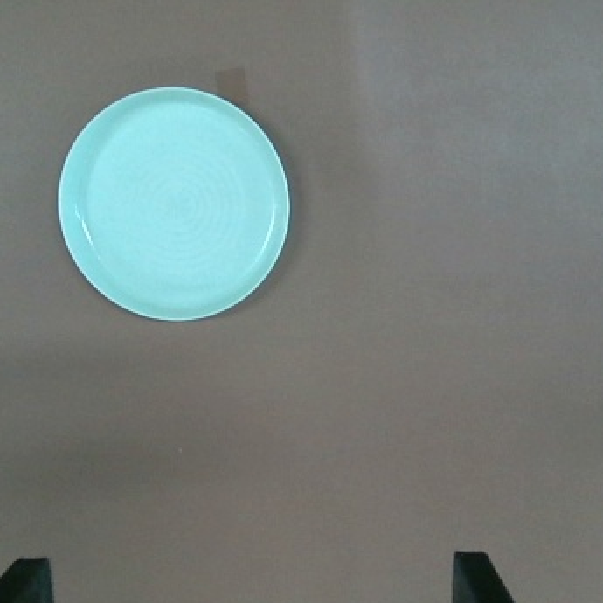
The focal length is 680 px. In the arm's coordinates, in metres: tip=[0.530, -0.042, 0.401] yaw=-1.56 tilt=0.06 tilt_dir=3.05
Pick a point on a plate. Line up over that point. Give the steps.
Plate: pixel (175, 191)
Going straight down, the gripper lands at: (290, 315)
Gap right in the image ≈ -0.091 m
Gap up in the image ≈ 0.104 m
Image right, in the arm's axes = (cos(yaw), sin(yaw)) = (cos(-1.56), sin(-1.56)) = (0.011, -1.000)
Image up, in the arm's axes = (-sin(yaw), cos(yaw)) = (1.000, 0.011)
Move = gap right × image right + gap up × image up = -0.091 × (0.011, -1.000) + 0.104 × (1.000, 0.011) = (0.103, 0.092) m
Target = tip + move = (0.530, -0.042) + (0.103, 0.092) = (0.633, 0.050) m
Length of the move = √(0.103² + 0.092²) = 0.138 m
Lined up before moving (within 0.02 m)? 0.138 ≥ 0.02, so no
